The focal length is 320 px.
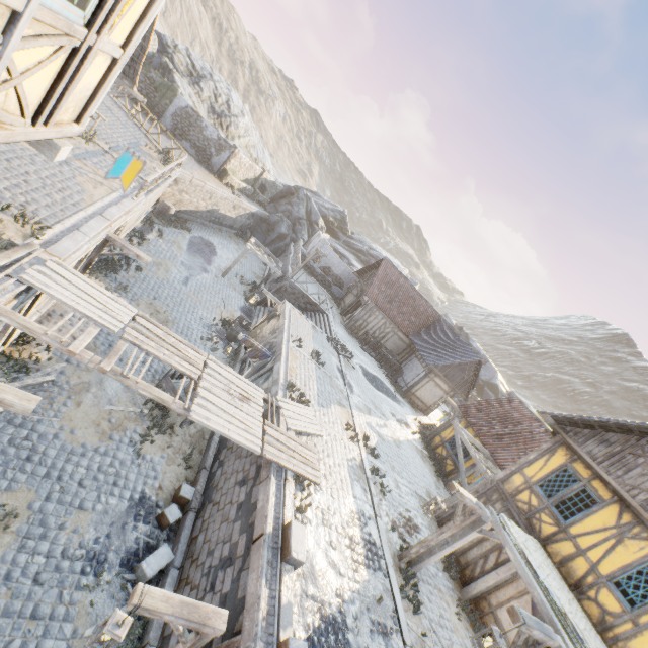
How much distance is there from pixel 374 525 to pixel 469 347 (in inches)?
692

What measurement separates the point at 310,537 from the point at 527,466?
910 centimetres

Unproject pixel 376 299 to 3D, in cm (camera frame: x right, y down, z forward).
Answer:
(405, -192, 2514)

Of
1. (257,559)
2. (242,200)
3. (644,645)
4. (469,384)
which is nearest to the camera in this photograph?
(257,559)

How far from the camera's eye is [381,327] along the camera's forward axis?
2612 centimetres

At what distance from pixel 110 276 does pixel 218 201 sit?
1560cm

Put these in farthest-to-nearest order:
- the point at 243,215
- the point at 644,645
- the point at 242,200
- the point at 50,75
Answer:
the point at 243,215 > the point at 242,200 > the point at 644,645 > the point at 50,75

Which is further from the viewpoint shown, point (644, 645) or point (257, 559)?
point (644, 645)

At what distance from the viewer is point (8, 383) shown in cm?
831

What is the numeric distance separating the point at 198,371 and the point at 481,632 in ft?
26.5

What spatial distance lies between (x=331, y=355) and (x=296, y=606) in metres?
12.7

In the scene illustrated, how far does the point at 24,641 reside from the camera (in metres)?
5.67

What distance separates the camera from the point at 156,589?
477 centimetres

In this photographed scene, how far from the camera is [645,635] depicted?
309 inches

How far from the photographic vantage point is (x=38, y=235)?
7.87 metres

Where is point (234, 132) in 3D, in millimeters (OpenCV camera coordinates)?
(-9792, -20967, 35406)

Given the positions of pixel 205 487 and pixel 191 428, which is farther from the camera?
pixel 191 428

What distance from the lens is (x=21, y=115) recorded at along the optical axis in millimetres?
2688

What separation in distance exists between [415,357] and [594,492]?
1572 cm

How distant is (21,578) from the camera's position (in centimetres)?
615

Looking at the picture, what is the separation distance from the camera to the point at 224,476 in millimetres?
9719

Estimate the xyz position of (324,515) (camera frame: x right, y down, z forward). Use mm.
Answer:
(13, 5061, 8547)

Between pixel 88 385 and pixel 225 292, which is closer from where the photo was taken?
pixel 88 385
